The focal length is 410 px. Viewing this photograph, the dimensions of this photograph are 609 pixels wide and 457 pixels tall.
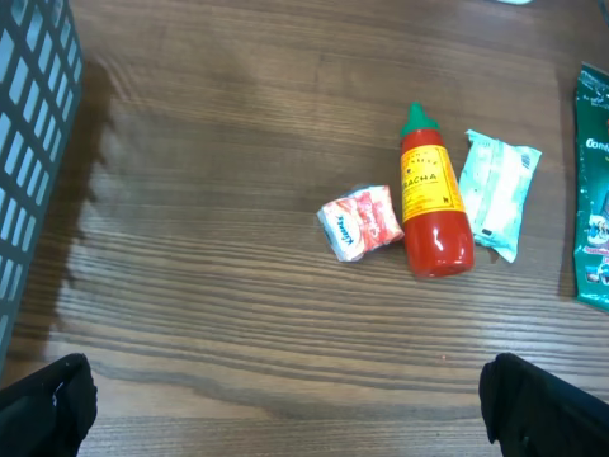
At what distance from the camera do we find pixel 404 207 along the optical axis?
0.394 metres

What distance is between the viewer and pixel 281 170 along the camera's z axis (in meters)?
0.406

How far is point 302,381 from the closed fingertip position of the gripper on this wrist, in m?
0.286

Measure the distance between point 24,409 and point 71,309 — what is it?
305mm

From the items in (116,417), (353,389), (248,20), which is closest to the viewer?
(116,417)

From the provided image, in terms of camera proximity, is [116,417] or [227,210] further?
[227,210]

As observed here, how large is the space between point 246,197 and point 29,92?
7.55 inches

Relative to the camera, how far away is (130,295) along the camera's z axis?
34.9 cm

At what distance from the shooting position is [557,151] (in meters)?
0.487

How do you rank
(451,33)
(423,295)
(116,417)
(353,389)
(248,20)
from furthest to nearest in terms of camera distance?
(451,33)
(248,20)
(423,295)
(353,389)
(116,417)

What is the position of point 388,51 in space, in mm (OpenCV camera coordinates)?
(96, -201, 470)

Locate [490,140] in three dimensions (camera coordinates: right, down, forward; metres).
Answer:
(0.196, -0.093, 0.439)

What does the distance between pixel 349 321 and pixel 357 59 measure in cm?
28.5

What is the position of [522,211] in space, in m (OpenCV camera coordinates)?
(0.238, -0.019, 0.456)

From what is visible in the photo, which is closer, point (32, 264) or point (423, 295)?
point (32, 264)

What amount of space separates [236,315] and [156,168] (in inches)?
6.10

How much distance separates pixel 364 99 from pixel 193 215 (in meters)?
0.222

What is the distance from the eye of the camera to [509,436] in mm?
89

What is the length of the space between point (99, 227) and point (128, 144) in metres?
0.083

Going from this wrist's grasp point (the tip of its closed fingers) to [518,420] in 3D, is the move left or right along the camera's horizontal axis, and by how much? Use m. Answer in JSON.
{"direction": "right", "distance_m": 0.048}

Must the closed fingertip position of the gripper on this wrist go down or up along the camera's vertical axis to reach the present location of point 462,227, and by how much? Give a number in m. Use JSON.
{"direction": "up", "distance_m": 0.034}

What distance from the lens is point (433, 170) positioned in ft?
1.265

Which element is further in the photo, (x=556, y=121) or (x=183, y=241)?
(x=556, y=121)

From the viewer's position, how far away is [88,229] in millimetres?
354

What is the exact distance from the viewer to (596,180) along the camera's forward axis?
0.472m

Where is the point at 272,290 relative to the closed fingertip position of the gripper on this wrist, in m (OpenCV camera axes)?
(-0.026, 0.022, 0.281)

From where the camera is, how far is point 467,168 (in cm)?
42.1
